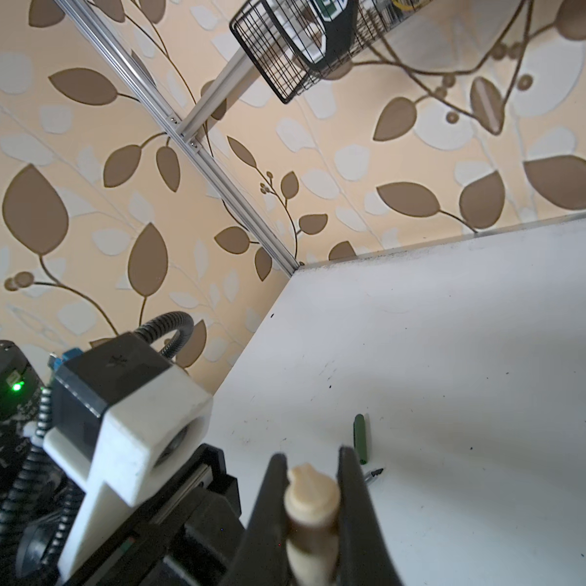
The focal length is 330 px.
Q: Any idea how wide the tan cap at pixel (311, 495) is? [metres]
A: Around 0.013 metres across.
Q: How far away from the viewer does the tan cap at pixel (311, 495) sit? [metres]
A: Estimated at 0.074 metres.
